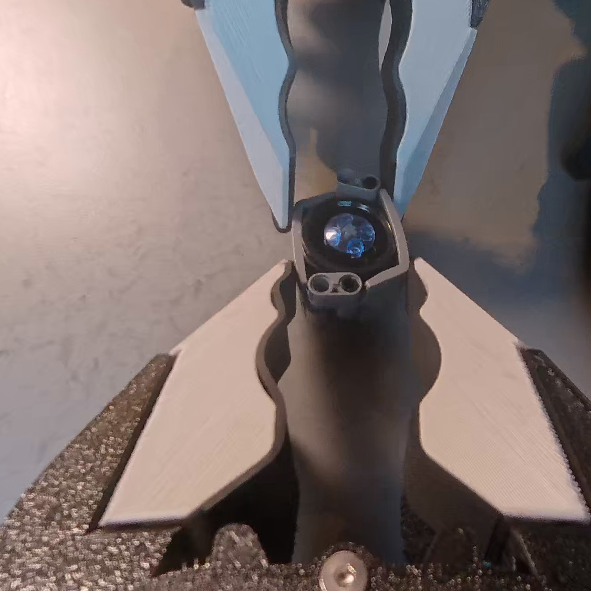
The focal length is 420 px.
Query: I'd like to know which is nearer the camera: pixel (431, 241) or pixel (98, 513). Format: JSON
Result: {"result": "pixel (98, 513)"}
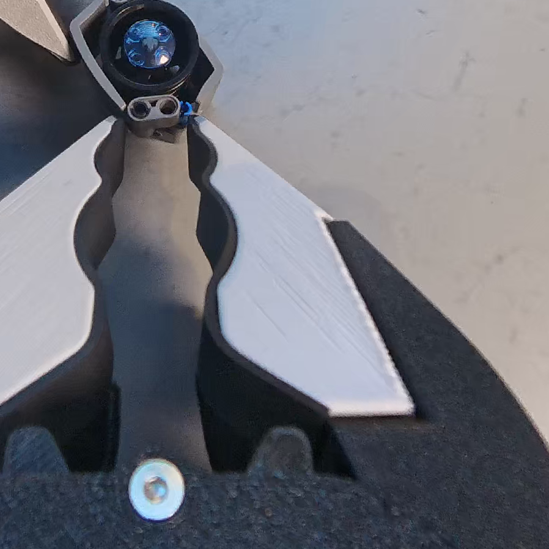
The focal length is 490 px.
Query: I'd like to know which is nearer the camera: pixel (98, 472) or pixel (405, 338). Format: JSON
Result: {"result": "pixel (405, 338)"}
